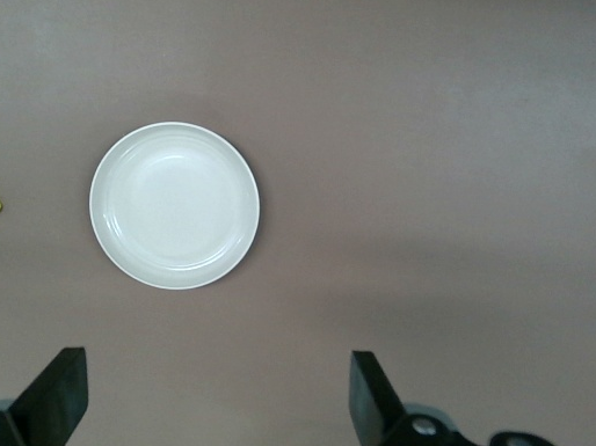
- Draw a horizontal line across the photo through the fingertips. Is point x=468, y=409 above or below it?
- Point x=468, y=409 appears below the fingertips in the photo.
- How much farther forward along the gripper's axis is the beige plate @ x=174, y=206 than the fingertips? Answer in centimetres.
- 38.4cm along the approach axis.
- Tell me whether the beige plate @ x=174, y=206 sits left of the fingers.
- Yes.
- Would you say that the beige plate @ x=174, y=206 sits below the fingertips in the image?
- No.
